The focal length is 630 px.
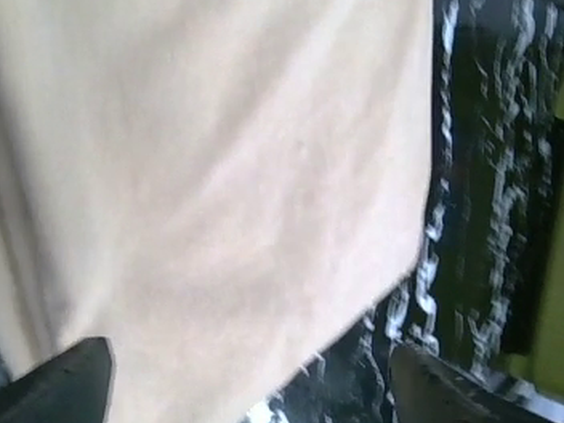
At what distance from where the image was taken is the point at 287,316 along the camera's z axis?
285 millimetres

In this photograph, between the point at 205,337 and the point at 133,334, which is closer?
the point at 133,334

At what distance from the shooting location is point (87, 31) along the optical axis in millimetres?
185

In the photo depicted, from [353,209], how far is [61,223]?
161 mm

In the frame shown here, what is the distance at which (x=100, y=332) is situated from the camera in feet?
0.673

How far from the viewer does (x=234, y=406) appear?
258 mm

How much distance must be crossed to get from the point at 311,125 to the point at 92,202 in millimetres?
108

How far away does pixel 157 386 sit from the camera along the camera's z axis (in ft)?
0.731

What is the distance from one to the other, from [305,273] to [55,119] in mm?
143

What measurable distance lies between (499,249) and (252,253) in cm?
34.4

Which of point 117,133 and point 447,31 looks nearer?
point 117,133

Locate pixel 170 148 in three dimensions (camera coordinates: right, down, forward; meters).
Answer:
(-0.039, -0.022, 0.218)

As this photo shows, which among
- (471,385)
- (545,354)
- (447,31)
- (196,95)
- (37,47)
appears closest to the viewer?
(471,385)

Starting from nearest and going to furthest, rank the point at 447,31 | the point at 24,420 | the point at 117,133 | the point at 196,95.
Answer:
the point at 24,420
the point at 117,133
the point at 196,95
the point at 447,31

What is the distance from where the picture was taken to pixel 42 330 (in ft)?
0.635

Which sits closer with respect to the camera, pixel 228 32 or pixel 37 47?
pixel 37 47

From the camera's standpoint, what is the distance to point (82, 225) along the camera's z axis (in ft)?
0.639

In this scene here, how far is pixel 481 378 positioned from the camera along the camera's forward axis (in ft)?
1.917

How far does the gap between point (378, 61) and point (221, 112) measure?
3.73 inches

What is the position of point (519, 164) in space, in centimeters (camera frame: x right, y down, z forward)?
(19.8, -3.9, 53.3)

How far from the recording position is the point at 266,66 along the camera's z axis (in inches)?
9.60

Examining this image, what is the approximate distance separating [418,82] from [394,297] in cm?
14.3

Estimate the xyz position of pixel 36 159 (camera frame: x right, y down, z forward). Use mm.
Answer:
(-71, -15, 179)
